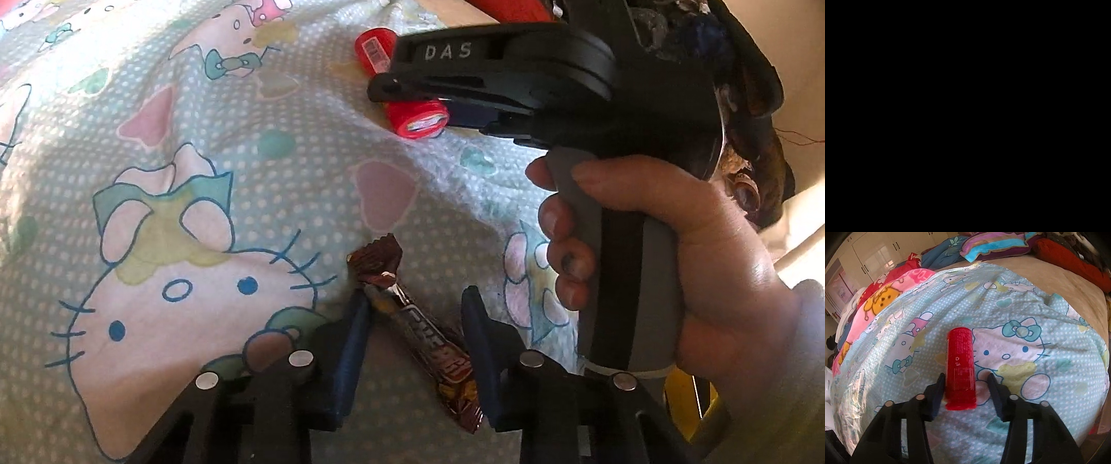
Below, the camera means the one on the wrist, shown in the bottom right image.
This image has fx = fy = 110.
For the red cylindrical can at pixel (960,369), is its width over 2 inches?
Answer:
no
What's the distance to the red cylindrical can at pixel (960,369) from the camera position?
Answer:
0.106 meters
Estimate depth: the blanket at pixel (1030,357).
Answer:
0.104 meters
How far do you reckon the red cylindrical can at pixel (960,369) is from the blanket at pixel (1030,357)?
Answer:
0.075 meters
